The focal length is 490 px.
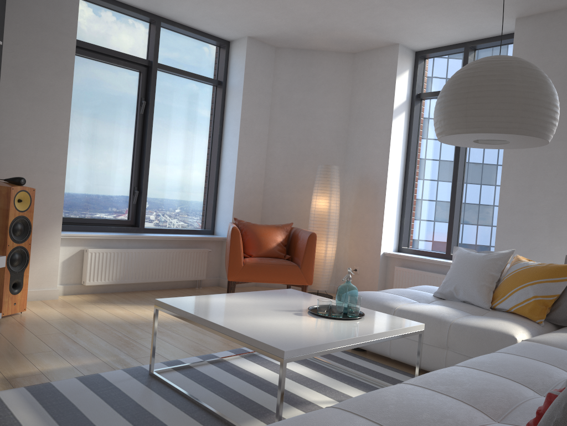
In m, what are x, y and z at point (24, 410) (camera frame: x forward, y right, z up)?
(2.23, -1.18, -0.90)

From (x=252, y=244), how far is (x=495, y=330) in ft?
9.15

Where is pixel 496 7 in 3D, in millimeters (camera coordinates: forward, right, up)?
(4473, 1944, 1869)

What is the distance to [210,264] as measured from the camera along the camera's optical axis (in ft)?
19.3

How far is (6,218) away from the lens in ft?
12.1

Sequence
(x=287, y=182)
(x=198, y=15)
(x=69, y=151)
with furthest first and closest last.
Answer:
(x=287, y=182) → (x=198, y=15) → (x=69, y=151)

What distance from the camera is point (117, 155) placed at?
5326mm

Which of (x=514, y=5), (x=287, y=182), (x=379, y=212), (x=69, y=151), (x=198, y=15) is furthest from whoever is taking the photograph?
(x=287, y=182)

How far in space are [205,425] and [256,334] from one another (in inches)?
18.8

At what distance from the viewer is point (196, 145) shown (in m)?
5.99

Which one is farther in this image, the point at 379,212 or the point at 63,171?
the point at 379,212

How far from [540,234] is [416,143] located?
6.40 feet

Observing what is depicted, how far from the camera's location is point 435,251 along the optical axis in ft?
18.6

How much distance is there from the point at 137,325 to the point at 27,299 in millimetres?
1230

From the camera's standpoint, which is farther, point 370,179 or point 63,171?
point 370,179

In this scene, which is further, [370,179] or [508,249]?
[370,179]

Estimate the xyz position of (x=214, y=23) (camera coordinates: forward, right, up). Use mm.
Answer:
(5480, -776, 2117)

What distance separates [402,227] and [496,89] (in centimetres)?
369

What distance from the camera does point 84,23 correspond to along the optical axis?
16.4 feet

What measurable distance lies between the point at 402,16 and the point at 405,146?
1539mm

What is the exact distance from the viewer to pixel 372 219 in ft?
18.9

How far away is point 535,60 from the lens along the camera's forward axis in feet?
14.9

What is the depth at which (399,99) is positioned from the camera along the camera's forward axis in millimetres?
5708
